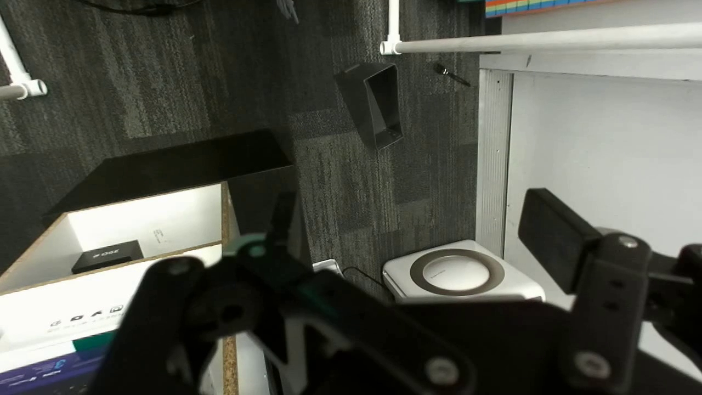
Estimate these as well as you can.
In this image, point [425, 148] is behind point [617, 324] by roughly 6 ft.
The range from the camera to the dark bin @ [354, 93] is 5 ft.
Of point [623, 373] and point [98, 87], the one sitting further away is point [98, 87].
